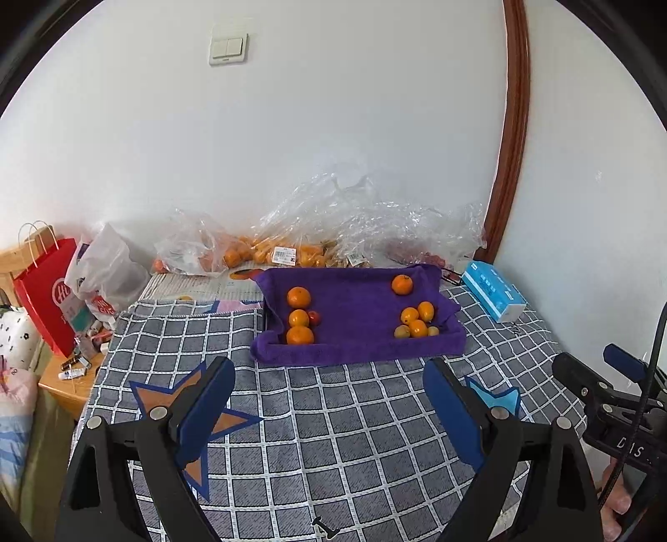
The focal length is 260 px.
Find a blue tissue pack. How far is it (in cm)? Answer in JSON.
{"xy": [501, 299], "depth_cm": 44.5}
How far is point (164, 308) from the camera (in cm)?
40.6
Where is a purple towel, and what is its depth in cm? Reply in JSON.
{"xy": [357, 305], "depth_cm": 47.6}
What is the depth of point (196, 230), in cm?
40.2
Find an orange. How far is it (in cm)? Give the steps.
Location: (299, 334)
Edges: (286, 335), (313, 335)
Apparent span = 313 - 286 = 27 px
Real span ≈ 3.9 cm
Distance from the camera = focal length × real span / apparent span = 260 × 3.9 / 27 = 37.6 cm
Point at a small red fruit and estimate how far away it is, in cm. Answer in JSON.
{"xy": [313, 315], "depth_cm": 41.5}
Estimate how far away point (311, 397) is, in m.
0.31
